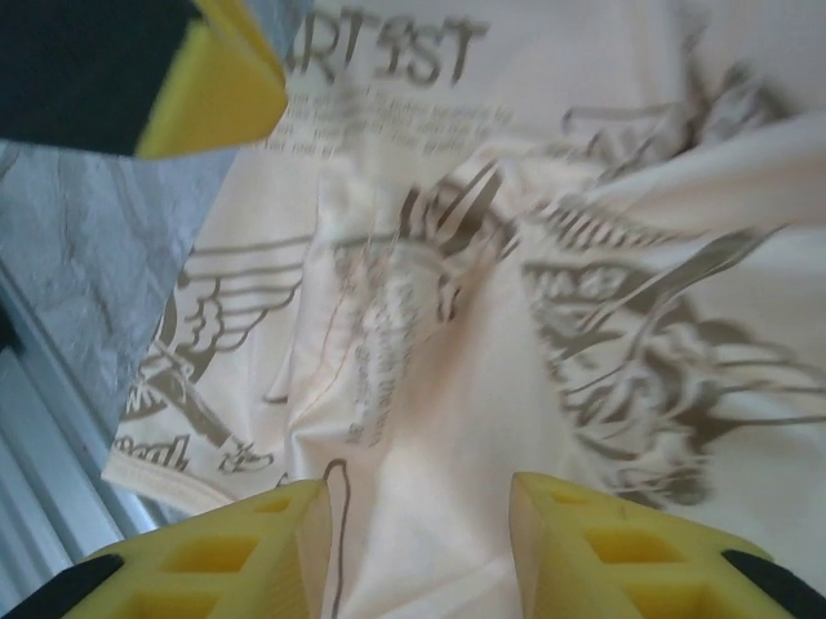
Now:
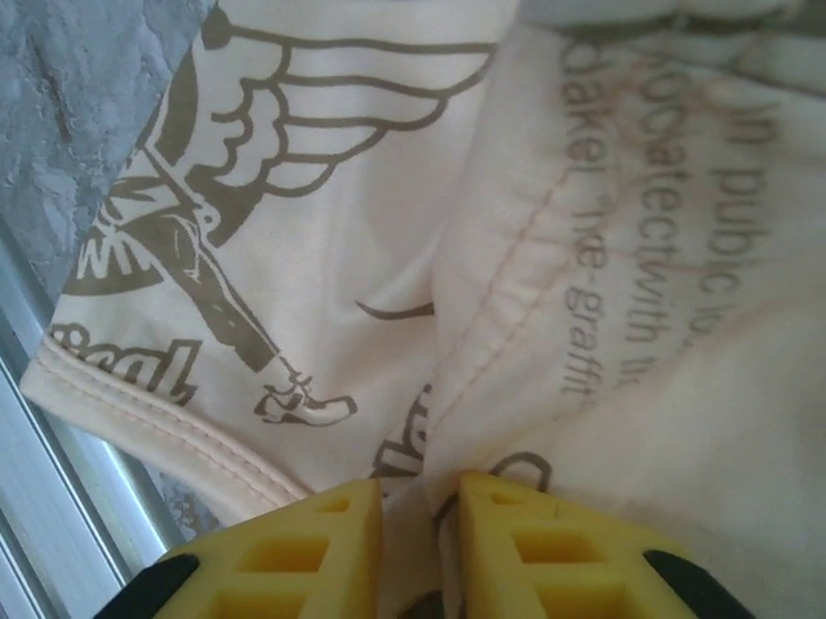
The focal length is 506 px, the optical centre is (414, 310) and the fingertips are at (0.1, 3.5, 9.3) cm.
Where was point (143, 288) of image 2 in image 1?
[158, 412]
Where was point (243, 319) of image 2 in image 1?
[209, 420]
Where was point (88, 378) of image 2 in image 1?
[133, 464]
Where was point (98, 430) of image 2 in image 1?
[139, 490]
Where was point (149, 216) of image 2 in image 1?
[157, 374]
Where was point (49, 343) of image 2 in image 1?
[114, 449]
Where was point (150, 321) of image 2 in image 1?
[163, 429]
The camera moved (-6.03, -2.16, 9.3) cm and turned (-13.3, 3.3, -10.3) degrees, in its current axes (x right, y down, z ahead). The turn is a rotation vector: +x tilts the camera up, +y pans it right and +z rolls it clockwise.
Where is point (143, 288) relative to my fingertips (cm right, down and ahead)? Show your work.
Match in image 1: (158, 412)
Lens distortion: small
Corrected for the turn = (158, 412) rotated by (13.3, -3.3, 10.3) degrees = (119, 244)
Parallax in y = 244 − 288 = -44 px
Pixels from centre = 244 − 310 = -66 px
Depth = (focal length × move down − pixels from centre × move ahead) / parallax = (506 × (-2.16) − (-66) × 9.3) / (-44) = (-1092.96 − (-613.8)) / (-44) = -479.16 / (-44) = 10.9 cm
Right of the camera = (x − centre x) × depth / focal length = (143 − 414) × 10.9 / 506 = -5.8 cm
Down from the camera = (y − centre y) × depth / focal length = (288 − 310) × 10.9 / 506 = -0.5 cm
Offset = (right, down, depth) − fingertips = (-5.8, -0.5, 10.9) − (0.1, 3.5, 9.3) = (-5.9, -4.0, 1.6) cm
Would the fingertips close on that exact spot? no
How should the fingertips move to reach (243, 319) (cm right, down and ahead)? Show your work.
Match in image 1: (209, 420)
Lens distortion: small
Corrected for the turn = (209, 420) rotated by (13.3, -3.3, 10.3) degrees = (171, 261)
Parallax in x = 171 − 243 = -72 px
Pixels from centre = 171 − 414 = -243 px
Depth = (focal length × move right − pixels from centre × move ahead) / parallax = (506 × (-6.03) − (-243) × 9.3) / (-72) = (-3051.18 − (-2259.9)) / (-72) = -791.28 / (-72) = 11.0 cm
Right of the camera = (x − centre x) × depth / focal length = (243 − 414) × 11.0 / 506 = -3.7 cm
Down from the camera = (y − centre y) × depth / focal length = (319 − 310) × 11.0 / 506 = 0.2 cm
Offset = (right, down, depth) − fingertips = (-3.7, 0.2, 11.0) − (0.1, 3.5, 9.3) = (-3.8, -3.3, 1.7) cm
Would the fingertips close on that exact spot? no
